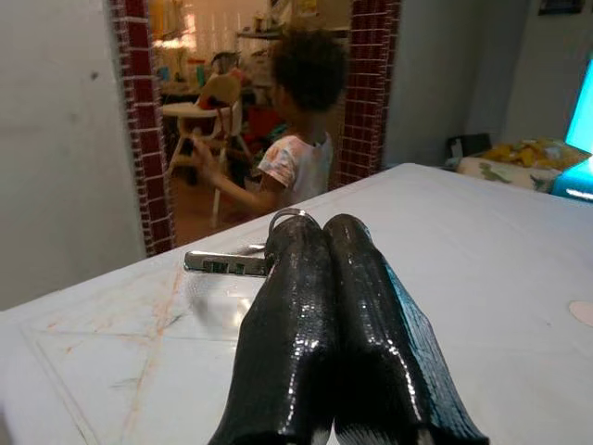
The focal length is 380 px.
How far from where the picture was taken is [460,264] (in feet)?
1.368

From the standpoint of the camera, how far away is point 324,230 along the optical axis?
9.9cm

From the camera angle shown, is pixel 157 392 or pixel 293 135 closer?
pixel 157 392

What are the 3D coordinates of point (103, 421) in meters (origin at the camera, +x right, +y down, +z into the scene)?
(-0.113, 0.120, 0.220)

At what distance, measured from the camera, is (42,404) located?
0.230 metres

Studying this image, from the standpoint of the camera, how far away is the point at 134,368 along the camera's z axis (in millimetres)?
260

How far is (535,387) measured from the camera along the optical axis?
0.835 feet

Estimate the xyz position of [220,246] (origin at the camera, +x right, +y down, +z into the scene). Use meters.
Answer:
(-0.088, 0.033, 0.444)

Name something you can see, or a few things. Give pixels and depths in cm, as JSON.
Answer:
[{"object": "keys", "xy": [230, 264], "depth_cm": 11.2}]

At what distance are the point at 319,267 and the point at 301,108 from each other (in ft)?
2.787

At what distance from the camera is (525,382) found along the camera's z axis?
0.258 m

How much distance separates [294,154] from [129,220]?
399mm

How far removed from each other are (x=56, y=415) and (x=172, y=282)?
155mm

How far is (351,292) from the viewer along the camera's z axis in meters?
0.066

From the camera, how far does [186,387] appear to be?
24.7 cm

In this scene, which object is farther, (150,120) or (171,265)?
(150,120)

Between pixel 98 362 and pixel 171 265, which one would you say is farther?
pixel 171 265

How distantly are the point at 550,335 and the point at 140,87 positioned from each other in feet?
2.428
